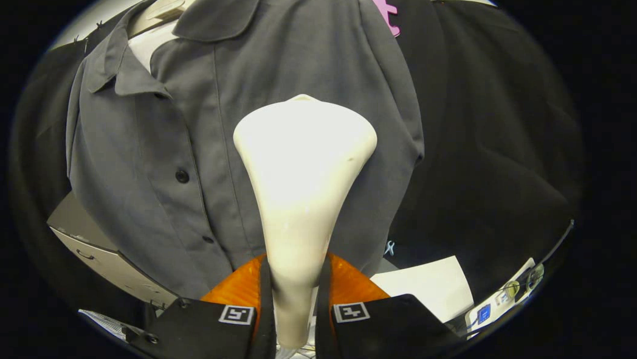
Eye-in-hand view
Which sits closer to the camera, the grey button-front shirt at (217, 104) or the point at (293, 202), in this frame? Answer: point at (293, 202)
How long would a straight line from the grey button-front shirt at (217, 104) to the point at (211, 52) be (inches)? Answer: 2.5
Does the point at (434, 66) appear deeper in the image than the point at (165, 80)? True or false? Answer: true
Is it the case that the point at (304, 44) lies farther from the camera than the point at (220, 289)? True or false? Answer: true
